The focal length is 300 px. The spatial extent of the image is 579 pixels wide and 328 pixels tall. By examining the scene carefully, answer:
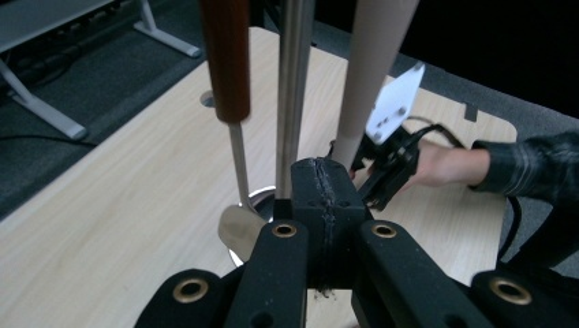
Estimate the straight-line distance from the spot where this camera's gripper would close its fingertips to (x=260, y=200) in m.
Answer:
0.324

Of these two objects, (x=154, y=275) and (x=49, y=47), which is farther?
(x=49, y=47)

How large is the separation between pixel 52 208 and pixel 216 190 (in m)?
0.228

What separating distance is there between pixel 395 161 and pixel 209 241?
0.258 meters

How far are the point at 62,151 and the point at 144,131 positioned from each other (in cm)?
110.2

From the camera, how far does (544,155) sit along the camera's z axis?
0.374 meters

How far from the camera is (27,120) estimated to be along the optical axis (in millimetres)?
1396

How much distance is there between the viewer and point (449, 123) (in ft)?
1.807

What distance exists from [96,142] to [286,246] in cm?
155.6

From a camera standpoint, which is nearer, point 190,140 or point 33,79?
point 190,140

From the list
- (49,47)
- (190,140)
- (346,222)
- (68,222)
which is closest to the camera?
(346,222)

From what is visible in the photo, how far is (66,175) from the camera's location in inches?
17.58

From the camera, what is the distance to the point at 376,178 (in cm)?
32.7

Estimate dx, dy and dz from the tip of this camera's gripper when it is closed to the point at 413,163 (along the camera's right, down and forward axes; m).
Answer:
(0.123, -0.008, 0.205)

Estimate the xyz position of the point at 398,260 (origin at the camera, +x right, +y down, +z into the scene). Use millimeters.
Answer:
(22, 20, 61)

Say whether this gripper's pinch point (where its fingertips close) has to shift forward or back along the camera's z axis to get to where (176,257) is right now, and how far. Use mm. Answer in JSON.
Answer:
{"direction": "forward", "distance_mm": 270}

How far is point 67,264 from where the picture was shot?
37.2 cm

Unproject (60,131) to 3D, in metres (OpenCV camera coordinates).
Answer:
(-1.063, -0.150, 1.365)

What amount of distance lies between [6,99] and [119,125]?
62.0cm

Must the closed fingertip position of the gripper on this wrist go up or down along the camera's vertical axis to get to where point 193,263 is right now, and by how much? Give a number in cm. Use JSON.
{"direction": "down", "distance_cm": 12.0}

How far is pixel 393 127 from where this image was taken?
298 mm

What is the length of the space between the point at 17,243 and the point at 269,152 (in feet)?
1.185

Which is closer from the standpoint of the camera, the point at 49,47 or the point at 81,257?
the point at 81,257

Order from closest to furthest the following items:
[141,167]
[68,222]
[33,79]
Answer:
[68,222] < [141,167] < [33,79]

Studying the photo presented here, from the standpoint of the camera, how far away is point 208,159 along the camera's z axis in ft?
1.563

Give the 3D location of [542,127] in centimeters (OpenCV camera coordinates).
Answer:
(127.1, -18.3, 147.6)

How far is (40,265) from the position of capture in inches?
14.55
